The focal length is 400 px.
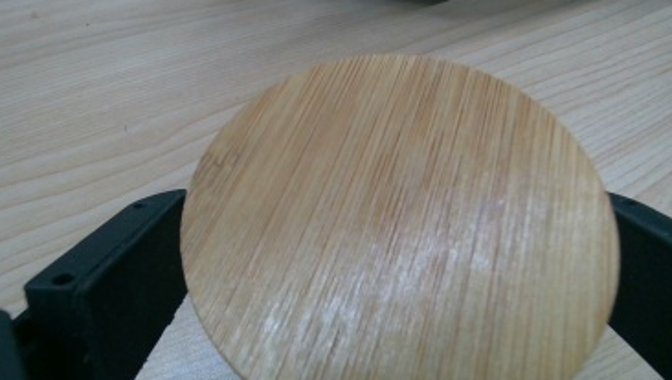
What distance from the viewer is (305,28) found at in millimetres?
214

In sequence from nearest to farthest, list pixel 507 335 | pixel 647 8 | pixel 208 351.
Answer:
pixel 507 335, pixel 208 351, pixel 647 8

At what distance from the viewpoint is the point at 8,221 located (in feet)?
0.53

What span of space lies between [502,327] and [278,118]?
48mm

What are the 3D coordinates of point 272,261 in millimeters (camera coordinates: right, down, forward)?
(-8, 9, 52)

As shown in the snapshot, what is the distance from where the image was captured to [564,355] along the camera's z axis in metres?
0.05

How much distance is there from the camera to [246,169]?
6.6 centimetres

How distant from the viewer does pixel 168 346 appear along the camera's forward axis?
130 millimetres

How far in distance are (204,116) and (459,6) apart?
0.15 metres

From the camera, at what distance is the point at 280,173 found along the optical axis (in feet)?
0.22

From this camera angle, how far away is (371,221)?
0.06 meters

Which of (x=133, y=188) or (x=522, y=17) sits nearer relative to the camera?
(x=133, y=188)

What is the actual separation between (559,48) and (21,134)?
26.1 centimetres

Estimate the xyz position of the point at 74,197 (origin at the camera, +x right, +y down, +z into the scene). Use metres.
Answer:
(-0.109, 0.003, 0.164)

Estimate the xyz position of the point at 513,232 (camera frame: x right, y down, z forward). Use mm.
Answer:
(23, 5, 52)

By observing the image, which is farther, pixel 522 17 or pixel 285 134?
pixel 522 17

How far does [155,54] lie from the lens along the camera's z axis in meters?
0.21

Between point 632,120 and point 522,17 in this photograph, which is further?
point 522,17

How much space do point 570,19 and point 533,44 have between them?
0.097 feet

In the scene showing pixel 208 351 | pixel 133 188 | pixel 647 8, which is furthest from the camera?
pixel 647 8

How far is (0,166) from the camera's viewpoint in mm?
175

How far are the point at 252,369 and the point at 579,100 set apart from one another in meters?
0.18

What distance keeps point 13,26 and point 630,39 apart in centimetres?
33.8
